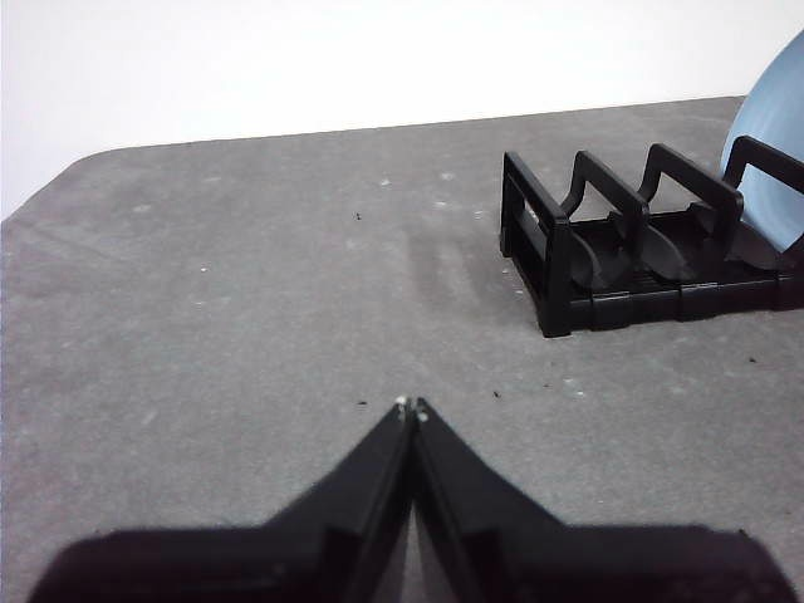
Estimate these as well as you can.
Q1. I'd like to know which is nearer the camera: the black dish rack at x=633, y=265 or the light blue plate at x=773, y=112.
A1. It looks like the black dish rack is nearer.

